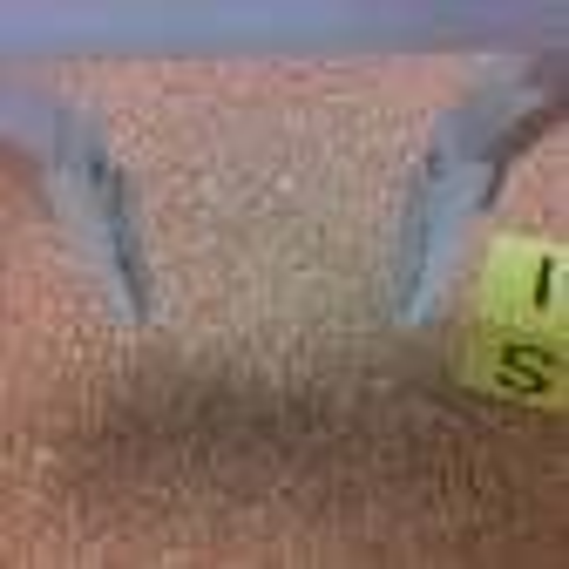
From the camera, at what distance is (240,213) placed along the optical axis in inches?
10.58

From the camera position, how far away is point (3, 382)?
0.731 ft

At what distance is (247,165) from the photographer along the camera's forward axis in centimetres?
28.6

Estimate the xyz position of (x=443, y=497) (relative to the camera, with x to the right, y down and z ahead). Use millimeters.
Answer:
(41, 58, 195)

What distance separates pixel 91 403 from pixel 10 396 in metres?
0.025

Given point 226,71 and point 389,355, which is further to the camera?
point 226,71

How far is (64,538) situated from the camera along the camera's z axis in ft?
0.627

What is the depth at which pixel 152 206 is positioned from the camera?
272 millimetres

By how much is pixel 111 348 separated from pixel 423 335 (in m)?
0.101

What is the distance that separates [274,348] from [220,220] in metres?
0.063

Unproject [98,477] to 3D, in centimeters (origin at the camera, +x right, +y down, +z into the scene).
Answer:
(-5.4, 5.4, 20.2)

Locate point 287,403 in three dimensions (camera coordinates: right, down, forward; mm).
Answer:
(-1, 36, 216)

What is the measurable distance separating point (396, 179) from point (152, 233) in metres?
0.096

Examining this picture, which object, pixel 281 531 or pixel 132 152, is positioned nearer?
pixel 281 531

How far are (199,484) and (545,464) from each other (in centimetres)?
9.7

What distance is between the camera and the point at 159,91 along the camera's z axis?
12.51 inches

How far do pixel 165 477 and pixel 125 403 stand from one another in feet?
0.094

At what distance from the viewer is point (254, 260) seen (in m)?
0.253

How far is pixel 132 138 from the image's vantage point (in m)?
0.298

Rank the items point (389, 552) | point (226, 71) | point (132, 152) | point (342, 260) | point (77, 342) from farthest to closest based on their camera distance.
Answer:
point (226, 71) → point (132, 152) → point (342, 260) → point (77, 342) → point (389, 552)

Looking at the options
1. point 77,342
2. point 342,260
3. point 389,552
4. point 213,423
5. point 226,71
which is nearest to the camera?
point 389,552

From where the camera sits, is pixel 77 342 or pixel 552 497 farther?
pixel 77 342

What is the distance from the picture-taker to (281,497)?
0.197m
